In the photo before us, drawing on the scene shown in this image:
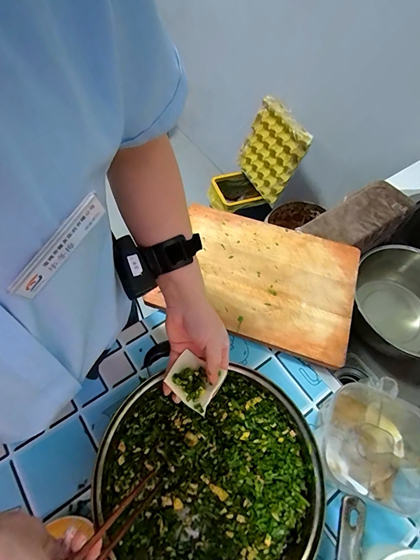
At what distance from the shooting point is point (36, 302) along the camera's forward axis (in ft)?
0.668

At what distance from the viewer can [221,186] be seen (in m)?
1.379

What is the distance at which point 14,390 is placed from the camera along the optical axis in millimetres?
224

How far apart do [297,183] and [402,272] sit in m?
0.567

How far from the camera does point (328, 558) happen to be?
0.407m

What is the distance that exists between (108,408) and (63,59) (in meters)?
0.442

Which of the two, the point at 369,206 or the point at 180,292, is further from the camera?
the point at 369,206

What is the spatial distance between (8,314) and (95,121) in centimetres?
13.1

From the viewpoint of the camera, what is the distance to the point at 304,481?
15.83 inches

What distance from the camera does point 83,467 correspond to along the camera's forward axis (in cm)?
43.9

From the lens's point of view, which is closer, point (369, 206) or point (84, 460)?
point (84, 460)

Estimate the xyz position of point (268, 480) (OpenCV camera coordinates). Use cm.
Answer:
(7.1, 24.5, 38.7)

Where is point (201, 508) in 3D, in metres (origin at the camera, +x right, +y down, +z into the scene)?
(-0.011, 0.294, 0.407)

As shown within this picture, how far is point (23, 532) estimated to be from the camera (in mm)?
296

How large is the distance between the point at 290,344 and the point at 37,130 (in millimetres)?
455

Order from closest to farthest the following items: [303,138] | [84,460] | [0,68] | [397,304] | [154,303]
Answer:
[0,68] < [84,460] < [154,303] < [397,304] < [303,138]

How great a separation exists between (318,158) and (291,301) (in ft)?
2.441

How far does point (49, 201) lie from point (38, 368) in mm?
123

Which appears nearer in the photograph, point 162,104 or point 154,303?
point 162,104

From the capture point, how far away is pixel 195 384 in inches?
15.53

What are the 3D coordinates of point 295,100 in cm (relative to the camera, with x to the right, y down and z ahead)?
(28.0, -58.8, 106.8)

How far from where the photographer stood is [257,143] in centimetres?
119.2

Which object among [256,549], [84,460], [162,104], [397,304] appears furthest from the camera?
[397,304]
